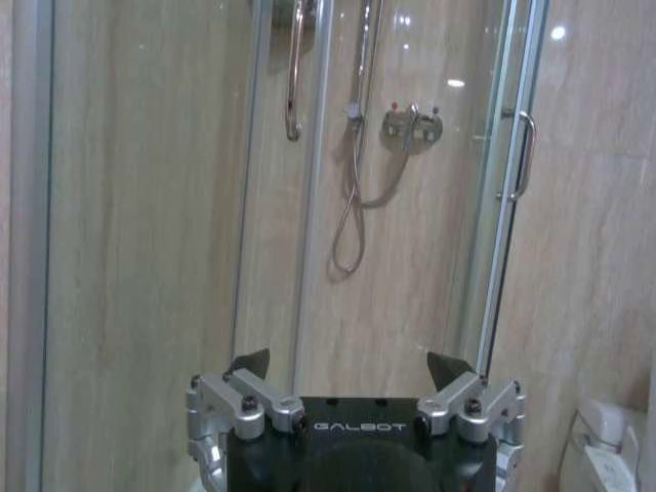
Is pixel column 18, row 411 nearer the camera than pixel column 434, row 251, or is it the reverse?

pixel column 18, row 411

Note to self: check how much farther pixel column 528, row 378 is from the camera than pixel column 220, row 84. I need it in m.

about 0.218 meters

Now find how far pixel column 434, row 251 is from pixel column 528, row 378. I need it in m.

about 0.452 meters

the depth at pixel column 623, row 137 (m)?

about 1.094 meters

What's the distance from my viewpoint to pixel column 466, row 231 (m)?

about 1.191 meters

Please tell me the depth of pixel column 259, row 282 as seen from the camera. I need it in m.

about 1.343 meters

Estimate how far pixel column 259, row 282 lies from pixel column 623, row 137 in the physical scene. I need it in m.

about 1.315 meters

